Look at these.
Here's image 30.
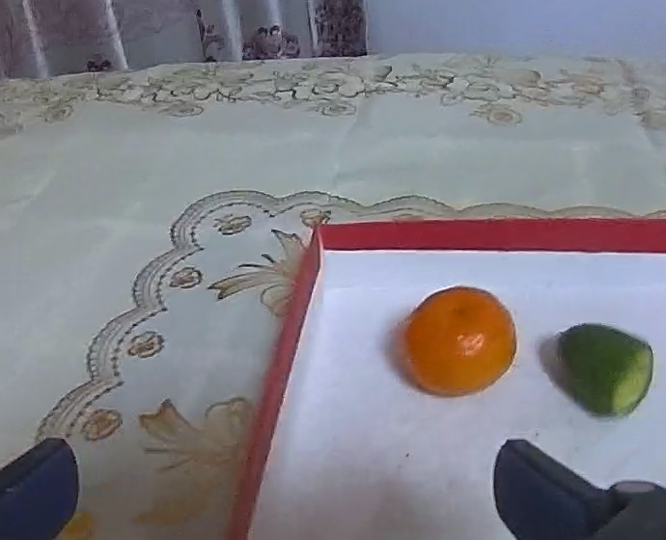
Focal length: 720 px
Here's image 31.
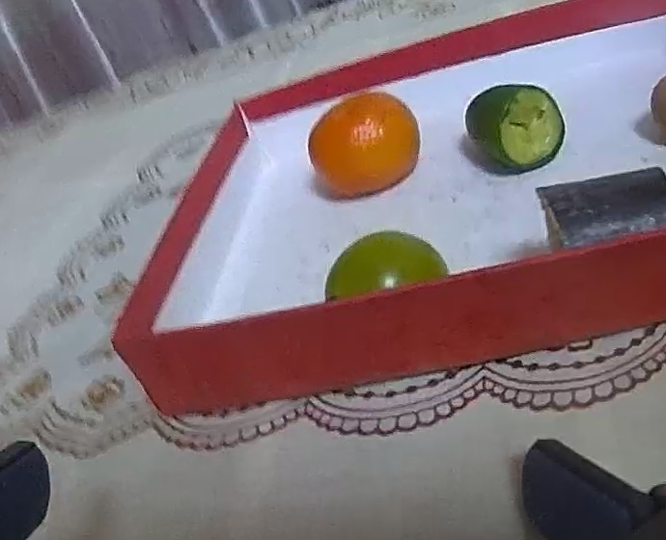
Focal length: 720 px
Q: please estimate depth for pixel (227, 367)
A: 0.203 m
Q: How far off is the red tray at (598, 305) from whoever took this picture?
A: 0.176 m
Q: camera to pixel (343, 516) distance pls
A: 0.169 m
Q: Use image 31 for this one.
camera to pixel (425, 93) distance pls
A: 0.336 m
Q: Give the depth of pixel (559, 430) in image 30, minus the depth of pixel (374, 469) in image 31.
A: 0.087 m
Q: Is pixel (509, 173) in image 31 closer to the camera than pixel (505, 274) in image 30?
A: yep
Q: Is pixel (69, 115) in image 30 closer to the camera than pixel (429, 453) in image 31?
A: nope
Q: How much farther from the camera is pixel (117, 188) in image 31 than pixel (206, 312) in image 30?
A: 0.076 m
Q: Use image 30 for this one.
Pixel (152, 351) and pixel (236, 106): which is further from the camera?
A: pixel (236, 106)
